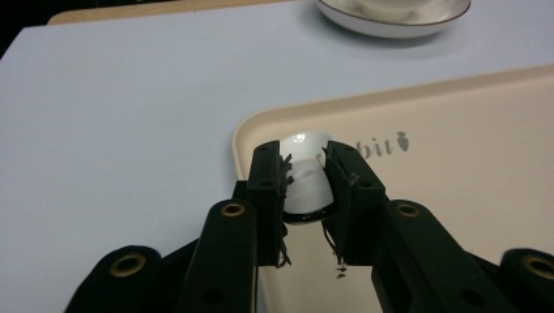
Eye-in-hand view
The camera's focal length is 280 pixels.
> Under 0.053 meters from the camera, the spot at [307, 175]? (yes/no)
no
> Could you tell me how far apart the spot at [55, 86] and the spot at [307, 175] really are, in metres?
0.278 meters
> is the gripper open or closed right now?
mostly closed, around something white
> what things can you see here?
a black gripper, a smooth white object between its jaws, a cream tray with grey lettering, and a white dish with a dark rim on a pale table.
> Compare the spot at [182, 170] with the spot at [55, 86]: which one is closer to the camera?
the spot at [182, 170]
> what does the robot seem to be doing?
picking up or placing a white object
